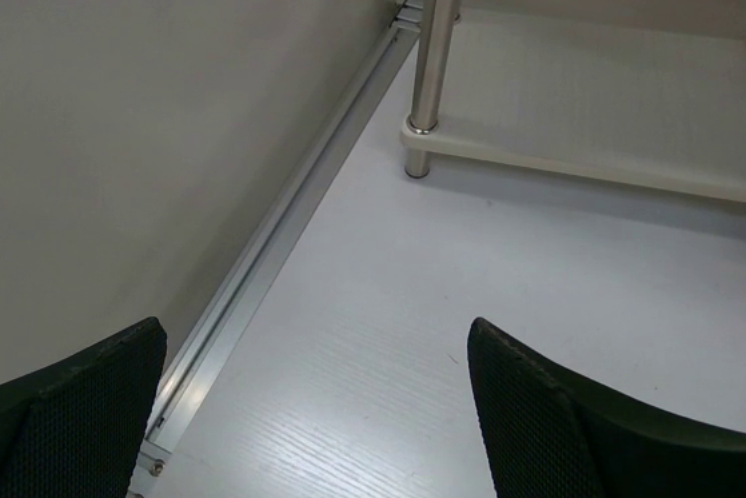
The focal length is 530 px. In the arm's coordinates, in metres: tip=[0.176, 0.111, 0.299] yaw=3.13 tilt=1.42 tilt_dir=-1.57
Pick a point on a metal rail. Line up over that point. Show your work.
Metal rail: at (287, 220)
Where the gripper would land: (339, 482)
Error right in the image ≈ -0.054 m
Error up in the image ≈ 0.246 m
Image right, in the arm's axes = (cos(yaw), sin(yaw)) = (cos(3.13), sin(3.13)) = (-1.000, 0.012)
Image up, in the arm's axes = (-sin(yaw), cos(yaw)) = (-0.012, -1.000)
Move = error right * image right + error up * image up = -0.054 * (-1.000, 0.012) + 0.246 * (-0.012, -1.000) = (0.051, -0.247) m
Goal = tip + move = (0.176, 0.111) + (0.051, -0.247) = (0.227, -0.136) m
Length of the move = sqrt(0.051^2 + (-0.247)^2) = 0.252 m
Lined up to begin with (within 0.02 m)? 0.252 >= 0.02, so no
